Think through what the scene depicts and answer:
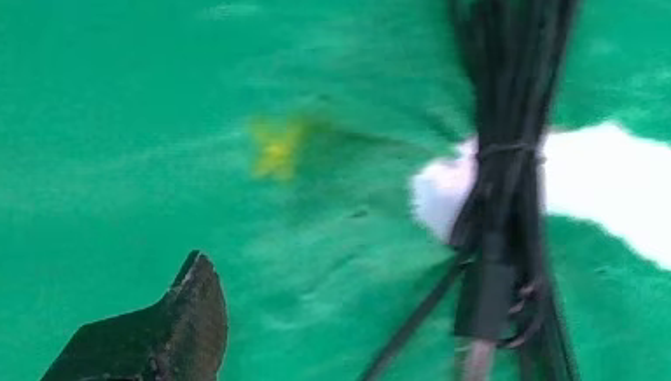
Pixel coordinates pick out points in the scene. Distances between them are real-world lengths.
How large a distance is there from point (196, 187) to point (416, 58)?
64 mm

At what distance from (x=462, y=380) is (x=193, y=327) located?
0.283 ft

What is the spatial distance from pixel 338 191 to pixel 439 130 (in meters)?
0.031

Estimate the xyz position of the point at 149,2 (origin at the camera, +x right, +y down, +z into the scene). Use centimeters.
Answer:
(-4.5, -4.6, 19.6)

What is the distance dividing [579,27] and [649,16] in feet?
0.065

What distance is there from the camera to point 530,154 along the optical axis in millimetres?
188

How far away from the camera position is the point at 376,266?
0.191 meters

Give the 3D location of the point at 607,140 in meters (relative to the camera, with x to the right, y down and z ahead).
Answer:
(0.073, -0.013, 0.198)

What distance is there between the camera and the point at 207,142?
194mm

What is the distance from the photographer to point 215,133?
19.4cm

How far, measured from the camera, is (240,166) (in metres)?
0.194

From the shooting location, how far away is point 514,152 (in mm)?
189

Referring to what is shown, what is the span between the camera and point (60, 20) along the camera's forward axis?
0.193 metres

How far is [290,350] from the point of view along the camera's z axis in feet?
0.618

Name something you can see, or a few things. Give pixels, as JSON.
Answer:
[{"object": "mouse cable", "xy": [519, 130]}]
